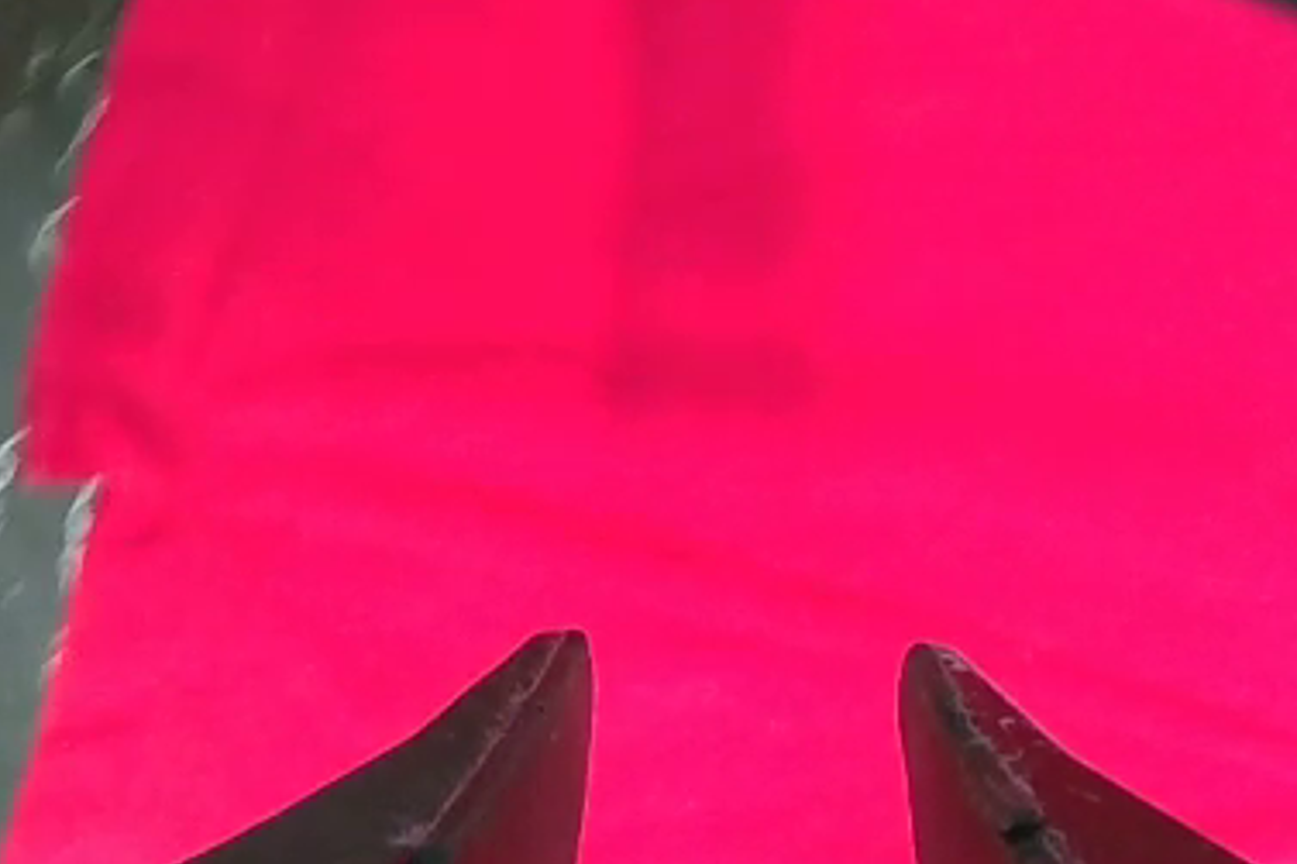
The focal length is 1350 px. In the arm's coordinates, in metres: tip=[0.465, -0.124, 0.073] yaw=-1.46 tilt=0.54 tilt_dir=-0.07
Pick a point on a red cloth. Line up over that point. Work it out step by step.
Red cloth: at (724, 246)
Where the gripper would land: (708, 497)
Error right in the picture ≈ 0.002 m
Error up in the picture ≈ 0.038 m
Picture right, in the arm's axes = (cos(yaw), sin(yaw)) = (cos(-1.46), sin(-1.46)) = (0.111, -0.994)
Picture up, in the arm's axes = (-sin(yaw), cos(yaw)) = (0.994, 0.111)
Move = error right × picture right + error up × picture up = 0.002 × (0.111, -0.994) + 0.038 × (0.994, 0.111) = (0.038, 0.002) m
New position = tip + move = (0.465, -0.124) + (0.038, 0.002) = (0.503, -0.122) m
Length of the move = √(0.038² + 0.002²) = 0.038 m
Lined up before moving (within 0.02 m)? 0.038 ≥ 0.02, so no
